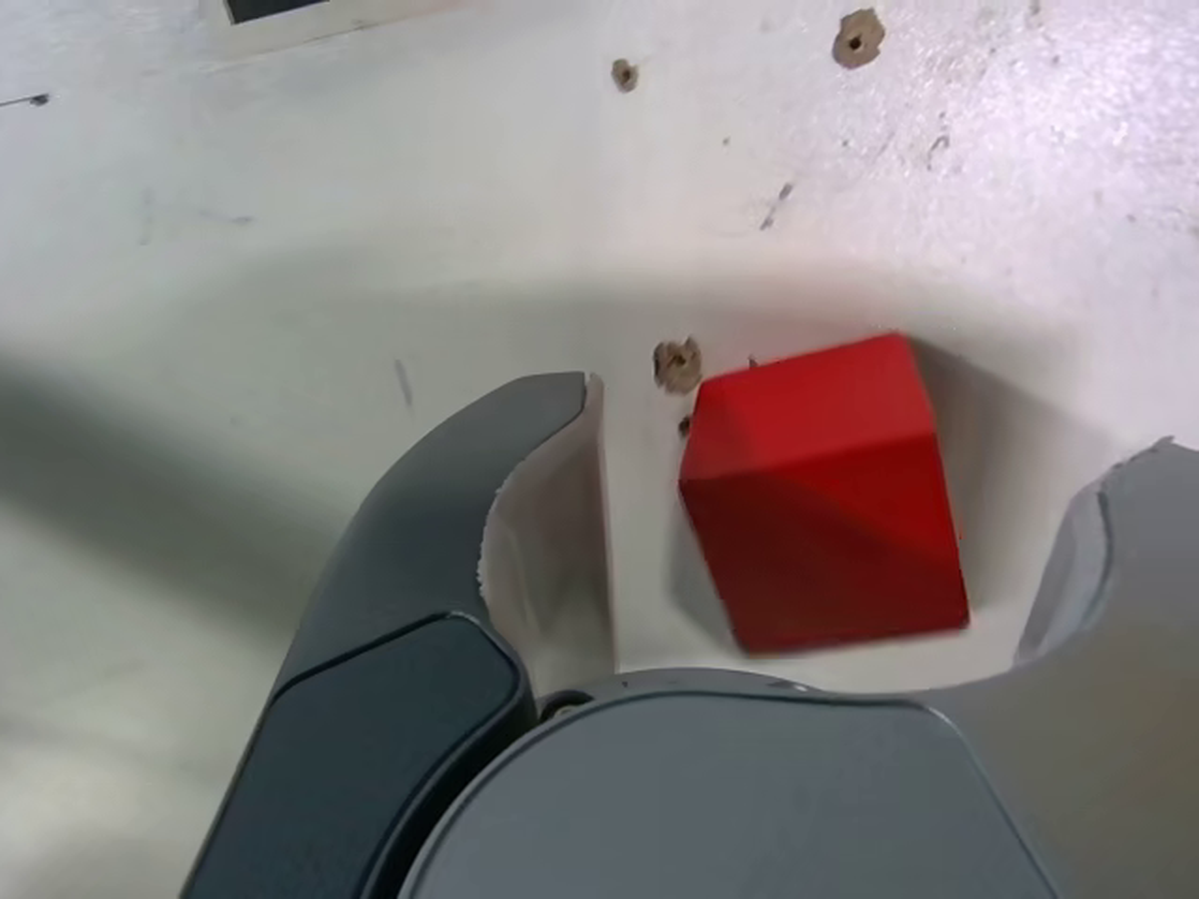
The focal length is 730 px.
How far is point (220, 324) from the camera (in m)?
0.174
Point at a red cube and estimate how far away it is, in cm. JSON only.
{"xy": [810, 482], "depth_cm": 11.4}
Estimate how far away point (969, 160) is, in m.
0.122
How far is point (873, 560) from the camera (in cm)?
11.9
